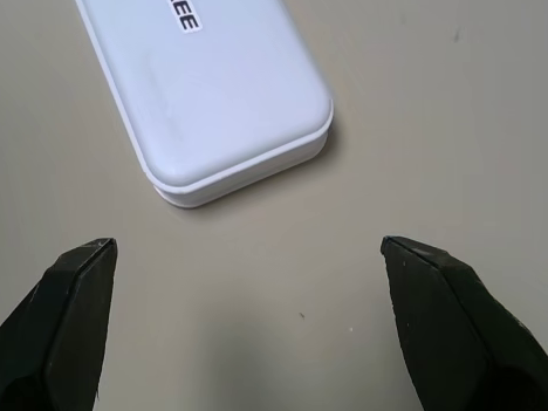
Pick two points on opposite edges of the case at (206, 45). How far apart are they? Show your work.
Physical size: about 8.9 cm
Edge pixels: (109, 84), (286, 13)
Size in the image = sqrt((286 - 109)^2 + (84 - 13)^2) = 191 px
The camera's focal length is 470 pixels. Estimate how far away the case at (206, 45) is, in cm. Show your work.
Depth = focal length * physical size / size in the image = 470 * 8.9 / 191 = 21.9 cm
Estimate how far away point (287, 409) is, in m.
0.18
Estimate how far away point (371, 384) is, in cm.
18.0
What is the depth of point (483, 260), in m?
0.19
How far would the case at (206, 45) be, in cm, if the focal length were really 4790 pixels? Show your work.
Depth = focal length * physical size / size in the image = 4790 * 8.9 / 191 = 223.2 cm
